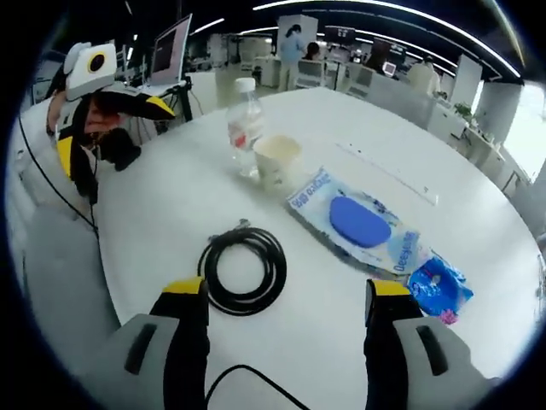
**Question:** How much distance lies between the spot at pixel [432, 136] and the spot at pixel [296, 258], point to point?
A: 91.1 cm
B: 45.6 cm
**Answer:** A

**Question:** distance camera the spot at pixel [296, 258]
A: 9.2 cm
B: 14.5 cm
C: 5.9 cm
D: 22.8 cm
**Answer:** D

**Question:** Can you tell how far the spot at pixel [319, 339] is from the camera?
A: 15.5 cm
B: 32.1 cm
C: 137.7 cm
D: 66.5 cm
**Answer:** A

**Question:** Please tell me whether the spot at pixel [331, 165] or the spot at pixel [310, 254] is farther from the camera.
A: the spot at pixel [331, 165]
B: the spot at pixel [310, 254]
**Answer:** A

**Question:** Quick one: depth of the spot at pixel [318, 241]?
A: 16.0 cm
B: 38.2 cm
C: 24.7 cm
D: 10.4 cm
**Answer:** C

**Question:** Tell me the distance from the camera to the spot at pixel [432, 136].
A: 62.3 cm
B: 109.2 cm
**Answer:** A

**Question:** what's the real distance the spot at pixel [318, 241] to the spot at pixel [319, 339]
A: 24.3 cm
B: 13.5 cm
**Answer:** B

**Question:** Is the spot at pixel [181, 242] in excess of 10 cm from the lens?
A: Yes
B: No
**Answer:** A

